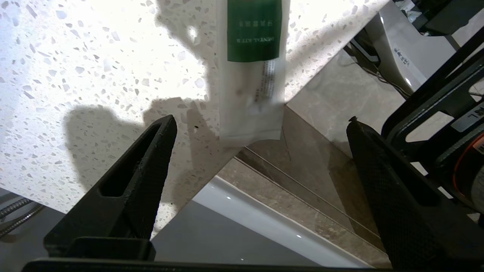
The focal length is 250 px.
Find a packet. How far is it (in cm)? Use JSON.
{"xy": [251, 86], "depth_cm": 13.6}
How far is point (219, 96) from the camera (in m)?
0.149
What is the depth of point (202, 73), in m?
0.141
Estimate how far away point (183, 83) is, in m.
0.144
